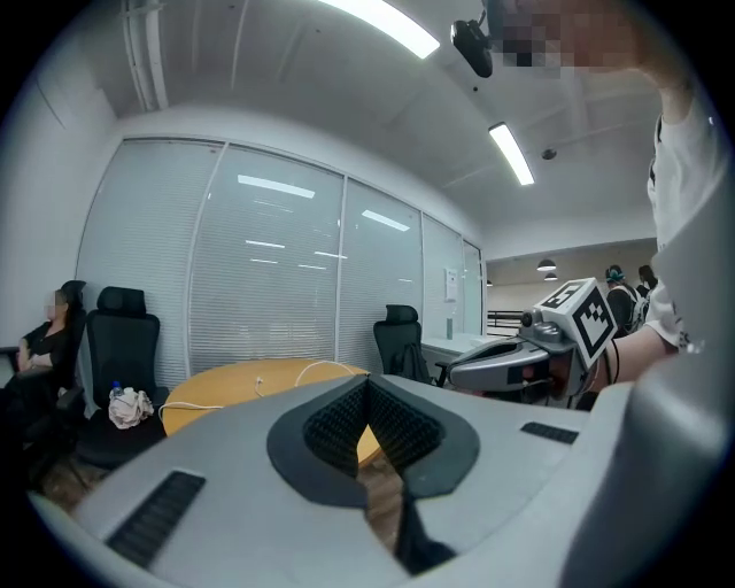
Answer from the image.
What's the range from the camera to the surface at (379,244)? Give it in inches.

65.4 in

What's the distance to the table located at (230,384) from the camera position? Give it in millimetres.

616 mm

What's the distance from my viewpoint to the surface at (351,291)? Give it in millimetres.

1463 mm

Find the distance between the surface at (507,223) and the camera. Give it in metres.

2.860 m

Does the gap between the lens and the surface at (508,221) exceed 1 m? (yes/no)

yes

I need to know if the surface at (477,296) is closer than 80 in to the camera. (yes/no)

no

